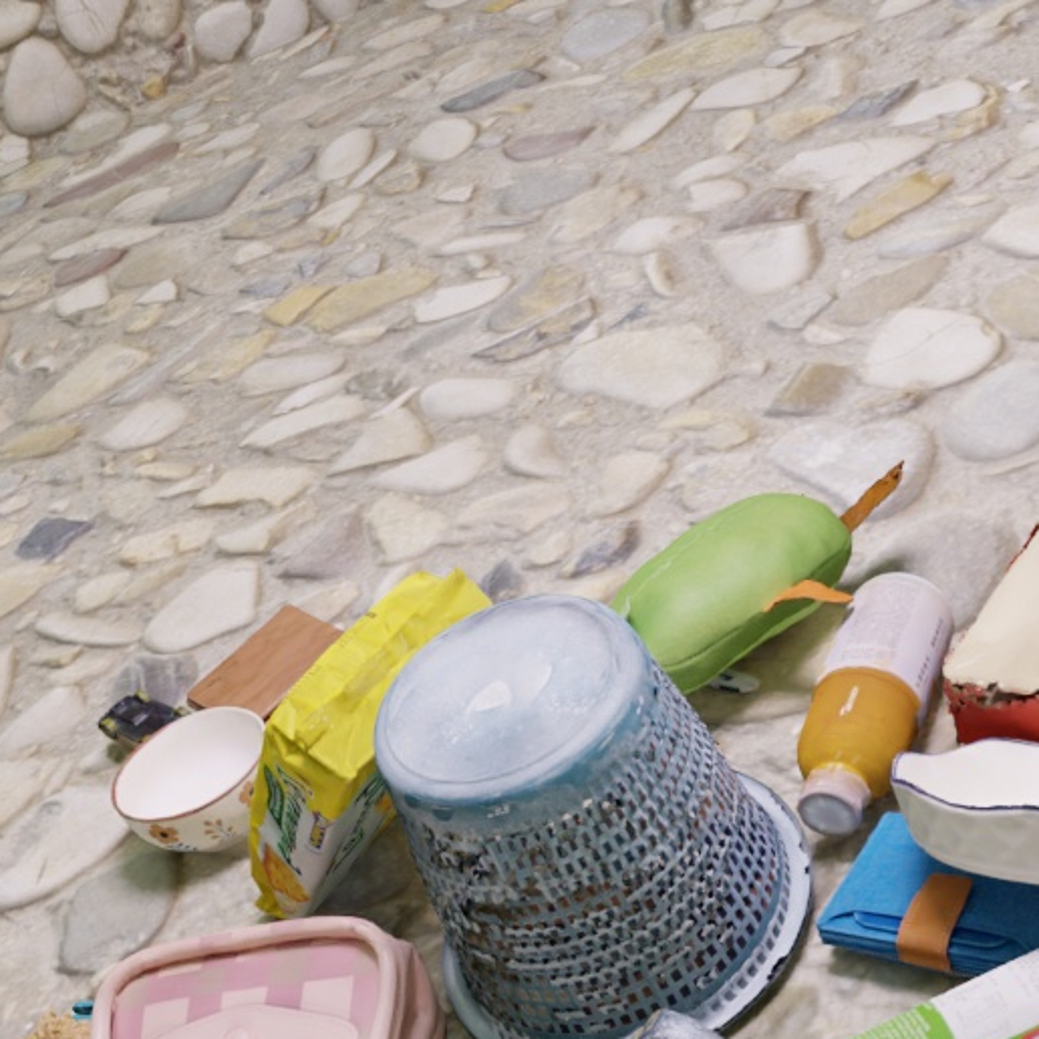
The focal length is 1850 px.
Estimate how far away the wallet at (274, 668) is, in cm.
139.7
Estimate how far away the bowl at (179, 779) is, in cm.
126.2
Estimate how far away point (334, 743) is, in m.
1.084
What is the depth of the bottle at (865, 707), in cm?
110.3
